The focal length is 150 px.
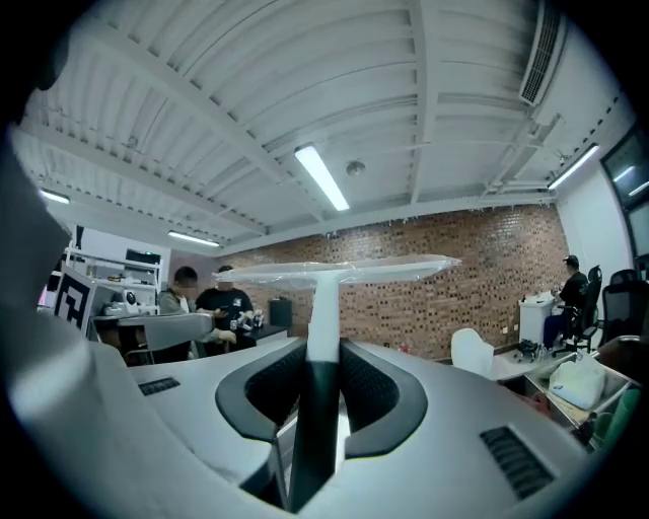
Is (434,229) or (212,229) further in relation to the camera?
(212,229)

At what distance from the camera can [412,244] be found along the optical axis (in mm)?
2770

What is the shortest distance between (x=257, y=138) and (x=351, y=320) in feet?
11.43

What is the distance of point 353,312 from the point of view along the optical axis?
3031 mm

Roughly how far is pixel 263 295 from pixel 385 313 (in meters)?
3.15

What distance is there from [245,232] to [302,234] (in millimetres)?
2146

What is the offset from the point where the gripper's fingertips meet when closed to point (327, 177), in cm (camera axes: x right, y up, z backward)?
(8.6, 110.0, -164.7)

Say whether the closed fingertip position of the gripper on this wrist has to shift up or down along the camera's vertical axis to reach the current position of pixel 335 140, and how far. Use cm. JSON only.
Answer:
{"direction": "up", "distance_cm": 169.1}

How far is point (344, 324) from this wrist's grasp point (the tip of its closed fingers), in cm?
325.8

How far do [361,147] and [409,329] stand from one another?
10.553 feet

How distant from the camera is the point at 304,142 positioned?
1.74 meters

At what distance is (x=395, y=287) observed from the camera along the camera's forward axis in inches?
109.43

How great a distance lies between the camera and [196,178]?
2067mm

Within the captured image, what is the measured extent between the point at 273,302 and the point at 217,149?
295.1 cm

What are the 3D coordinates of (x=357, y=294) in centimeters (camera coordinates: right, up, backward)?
(75.3, -65.4, -305.6)

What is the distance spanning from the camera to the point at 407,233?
2.84 m

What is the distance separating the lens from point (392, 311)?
8.977 feet

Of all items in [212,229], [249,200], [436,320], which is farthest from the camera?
[212,229]

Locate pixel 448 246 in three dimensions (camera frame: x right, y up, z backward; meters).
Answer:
(2.494, 0.308, -2.478)

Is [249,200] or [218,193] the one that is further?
[249,200]

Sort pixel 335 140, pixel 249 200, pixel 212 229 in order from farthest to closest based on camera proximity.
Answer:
pixel 212 229, pixel 249 200, pixel 335 140

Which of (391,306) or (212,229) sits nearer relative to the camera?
(391,306)

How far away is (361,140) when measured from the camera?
1.72 meters

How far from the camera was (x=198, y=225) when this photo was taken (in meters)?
3.75

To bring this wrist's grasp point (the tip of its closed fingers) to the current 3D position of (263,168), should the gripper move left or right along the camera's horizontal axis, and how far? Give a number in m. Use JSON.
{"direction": "left", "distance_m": 0.786}

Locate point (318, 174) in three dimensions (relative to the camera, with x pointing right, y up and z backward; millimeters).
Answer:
(-20, 1051, -1690)

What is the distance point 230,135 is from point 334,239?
269.8cm
